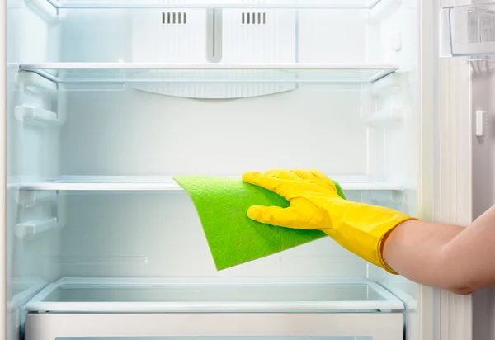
Measured in 3D, the distance from the green cleaning cloth at [236, 222] to the yellow rubber glove at [325, 212] is 0.112 meters.
Measured from the camera, the farther of the spot at [129, 18] and the yellow rubber glove is the spot at [129, 18].
Ranking the spot at [381, 229] and the spot at [181, 129] by depth, the farther comes out as the spot at [181, 129].
A string stretched from the spot at [304, 234] to the spot at [381, 229] would measure 0.110 meters.
